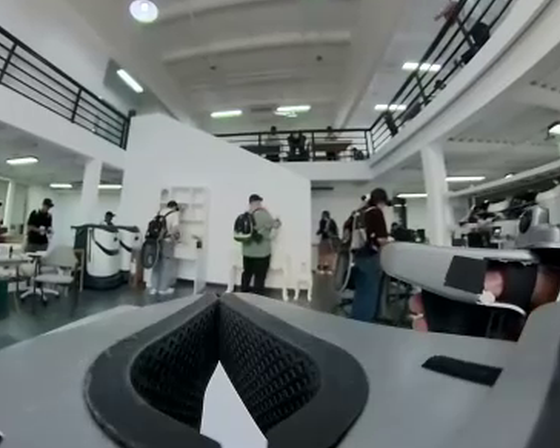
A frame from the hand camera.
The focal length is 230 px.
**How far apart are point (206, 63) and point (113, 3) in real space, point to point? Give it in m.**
That's roughly 3.18 m.

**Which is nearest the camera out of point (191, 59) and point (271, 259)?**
Should be point (271, 259).

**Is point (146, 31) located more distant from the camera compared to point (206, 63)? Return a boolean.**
false

